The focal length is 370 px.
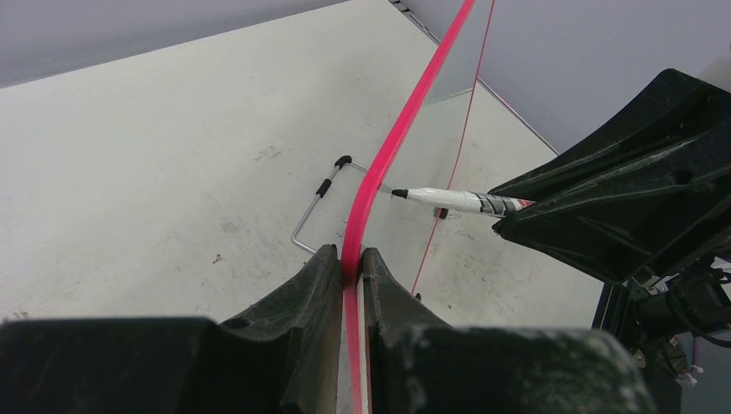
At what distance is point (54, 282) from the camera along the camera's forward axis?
1.034 ft

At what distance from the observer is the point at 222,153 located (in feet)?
1.465

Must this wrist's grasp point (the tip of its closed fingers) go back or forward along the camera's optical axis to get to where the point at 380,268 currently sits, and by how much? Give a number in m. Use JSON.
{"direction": "back", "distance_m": 0.035}

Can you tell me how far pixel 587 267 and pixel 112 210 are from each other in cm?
40.3

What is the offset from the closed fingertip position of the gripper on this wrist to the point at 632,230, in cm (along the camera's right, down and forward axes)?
(14.0, -0.7, 3.6)

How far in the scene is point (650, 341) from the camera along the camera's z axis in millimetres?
573

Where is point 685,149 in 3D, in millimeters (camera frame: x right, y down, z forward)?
(149, -29, 170)

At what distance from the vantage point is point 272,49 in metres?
0.576

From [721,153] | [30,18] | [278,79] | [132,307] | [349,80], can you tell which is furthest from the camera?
[349,80]

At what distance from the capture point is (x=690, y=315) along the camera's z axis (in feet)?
1.671

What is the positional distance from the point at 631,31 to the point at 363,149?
0.538m

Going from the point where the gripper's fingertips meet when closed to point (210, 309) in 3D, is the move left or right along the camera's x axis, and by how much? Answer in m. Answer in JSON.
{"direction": "left", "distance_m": 0.141}

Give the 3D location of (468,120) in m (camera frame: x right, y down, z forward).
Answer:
(0.198, -0.172, 0.700)

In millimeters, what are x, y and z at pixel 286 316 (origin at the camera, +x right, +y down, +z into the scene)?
(-16, 22, 78)

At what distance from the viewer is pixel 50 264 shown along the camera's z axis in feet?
1.052

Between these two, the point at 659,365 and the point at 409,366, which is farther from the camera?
the point at 659,365

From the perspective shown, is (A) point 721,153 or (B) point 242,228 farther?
(B) point 242,228

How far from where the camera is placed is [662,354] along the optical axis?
578 mm

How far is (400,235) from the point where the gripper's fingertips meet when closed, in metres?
0.348

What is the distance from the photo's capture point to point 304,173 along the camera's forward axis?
18.98 inches

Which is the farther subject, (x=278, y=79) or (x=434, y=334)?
(x=278, y=79)

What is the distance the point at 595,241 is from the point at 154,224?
1.237 ft

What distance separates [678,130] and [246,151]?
413 millimetres

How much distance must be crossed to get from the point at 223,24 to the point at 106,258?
383mm

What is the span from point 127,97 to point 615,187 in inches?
19.19

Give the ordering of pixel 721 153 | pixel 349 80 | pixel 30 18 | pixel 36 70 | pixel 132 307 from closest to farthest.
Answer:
pixel 721 153, pixel 132 307, pixel 30 18, pixel 36 70, pixel 349 80

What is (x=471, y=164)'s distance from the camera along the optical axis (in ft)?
2.084
